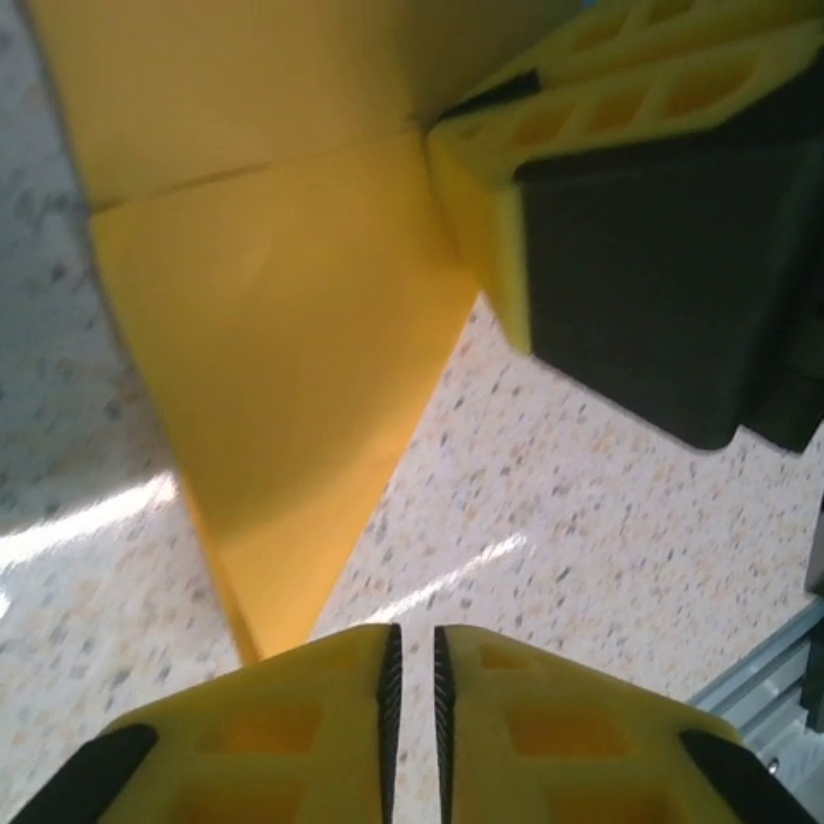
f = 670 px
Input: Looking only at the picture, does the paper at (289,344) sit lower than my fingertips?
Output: No
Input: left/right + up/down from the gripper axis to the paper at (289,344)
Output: 2.3 cm left, 2.9 cm up
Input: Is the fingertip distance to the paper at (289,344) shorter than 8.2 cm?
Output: Yes
